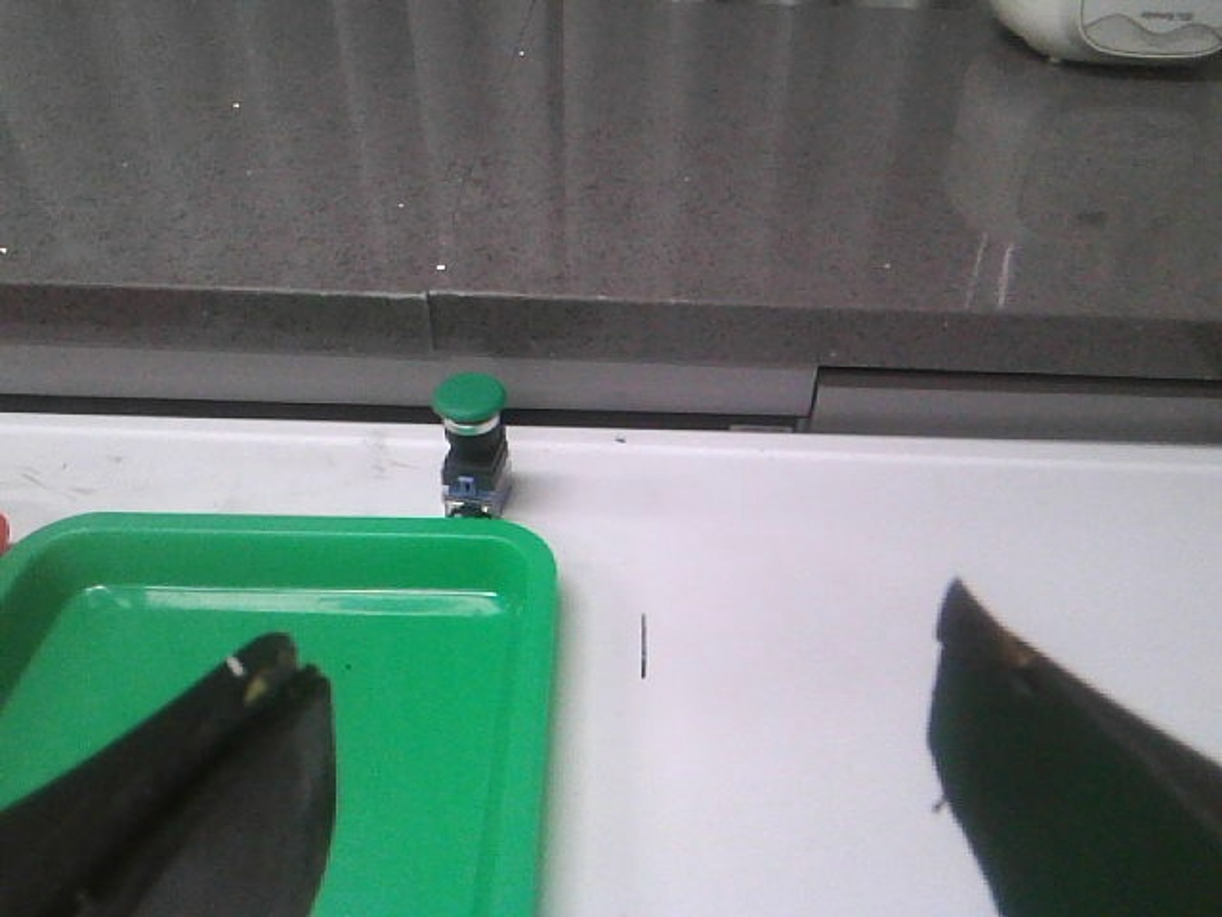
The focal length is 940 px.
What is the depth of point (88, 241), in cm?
55.9
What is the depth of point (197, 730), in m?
0.088
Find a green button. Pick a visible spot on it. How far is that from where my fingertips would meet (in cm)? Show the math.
Where the fingertips would meet: at (629, 694), depth ≈ 11.7 cm
Green button: at (468, 396), depth ≈ 48.1 cm
Forward = object depth - fingertip depth = 48.1 - 11.7 = 36.4 cm
Right of the fingertips ≈ -7.3 cm
Down from the fingertips ≈ -5.2 cm
Distance = sqrt(forward^2 + right^2 + down^2) = sqrt(36.4^2 + (-7.3)^2 + (-5.2)^2) = 37.5 cm
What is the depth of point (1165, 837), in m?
0.070
